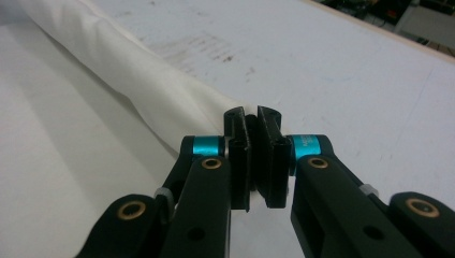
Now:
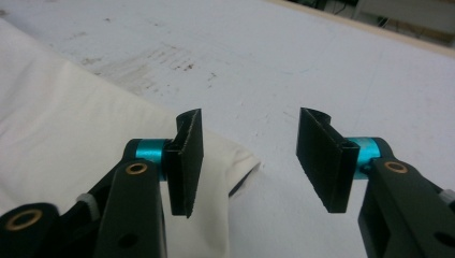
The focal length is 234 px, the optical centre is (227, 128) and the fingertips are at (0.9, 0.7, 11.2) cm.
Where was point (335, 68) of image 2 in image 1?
[379, 81]
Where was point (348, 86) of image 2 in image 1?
[391, 101]
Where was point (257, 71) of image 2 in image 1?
[296, 72]
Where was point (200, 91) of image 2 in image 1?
[237, 84]
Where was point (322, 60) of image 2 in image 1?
[365, 71]
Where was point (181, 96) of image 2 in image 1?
[218, 85]
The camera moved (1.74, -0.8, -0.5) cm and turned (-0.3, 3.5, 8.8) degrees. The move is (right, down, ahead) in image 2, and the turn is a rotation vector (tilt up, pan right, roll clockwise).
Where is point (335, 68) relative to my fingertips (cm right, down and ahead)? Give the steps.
In image 1: (379, 81)
Lens distortion: small
Corrected for the turn = (379, 81) rotated by (0.3, -3.5, -8.8) degrees = (351, 61)
Parallax in x = 351 − 335 = 16 px
Pixels from centre = 351 − 227 = 124 px
Depth = (focal length × move right − pixels from centre × move ahead) / parallax = (234 × 1.74 − 124 × (-0.5)) / 16 = (407.16 − (-62)) / 16 = 469.16 / 16 = 29.3 cm
Right of the camera = (x − centre x) × depth / focal length = (335 − 227) × 29.3 / 234 = 13.5 cm
Down from the camera = (y − centre y) × depth / focal length = (68 − 128) × 29.3 / 234 = -7.5 cm
From the fingertips = (right, down, depth) − fingertips = (13.5, -7.5, 29.3) − (0.9, 0.7, 11.2) = (12.6, -8.2, 18.1) cm
Between the fingers? no
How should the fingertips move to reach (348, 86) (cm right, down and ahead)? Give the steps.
In image 1: (391, 101)
Lens distortion: small
Corrected for the turn = (391, 101) rotated by (0.3, -3.5, -8.8) degrees = (365, 78)
Parallax in x = 365 − 348 = 17 px
Pixels from centre = 365 − 227 = 138 px
Depth = (focal length × move right − pixels from centre × move ahead) / parallax = (234 × 1.74 − 138 × (-0.5)) / 17 = (407.16 − (-69)) / 17 = 476.16 / 17 = 28.0 cm
Right of the camera = (x − centre x) × depth / focal length = (348 − 227) × 28.0 / 234 = 14.5 cm
Down from the camera = (y − centre y) × depth / focal length = (86 − 128) × 28.0 / 234 = -5.0 cm
From the fingertips = (right, down, depth) − fingertips = (14.5, -5.0, 28.0) − (0.9, 0.7, 11.2) = (13.6, -5.7, 16.8) cm
Between the fingers? no
